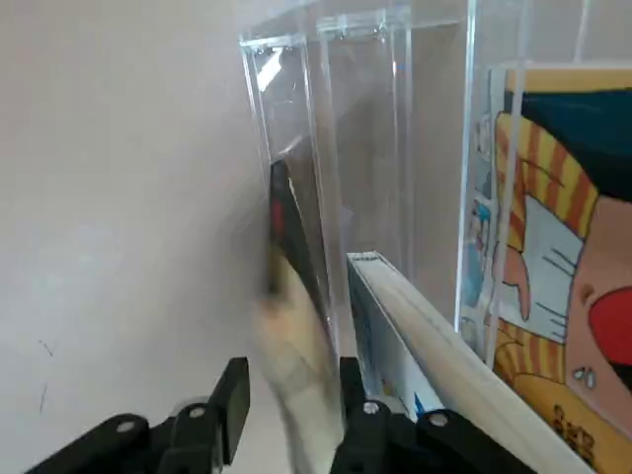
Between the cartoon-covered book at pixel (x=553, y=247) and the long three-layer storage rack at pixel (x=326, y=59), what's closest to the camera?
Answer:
cartoon-covered book
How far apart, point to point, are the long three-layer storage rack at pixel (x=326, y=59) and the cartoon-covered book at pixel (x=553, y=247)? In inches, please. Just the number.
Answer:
8.8
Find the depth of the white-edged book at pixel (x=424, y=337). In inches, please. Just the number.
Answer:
6.7
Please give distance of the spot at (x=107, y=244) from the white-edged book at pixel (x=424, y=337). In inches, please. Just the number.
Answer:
11.7
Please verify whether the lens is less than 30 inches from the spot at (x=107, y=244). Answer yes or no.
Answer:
yes
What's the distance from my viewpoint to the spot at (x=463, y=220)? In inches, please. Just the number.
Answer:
6.4
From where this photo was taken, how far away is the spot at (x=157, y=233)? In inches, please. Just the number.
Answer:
13.4
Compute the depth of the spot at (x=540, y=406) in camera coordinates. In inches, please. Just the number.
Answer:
5.2
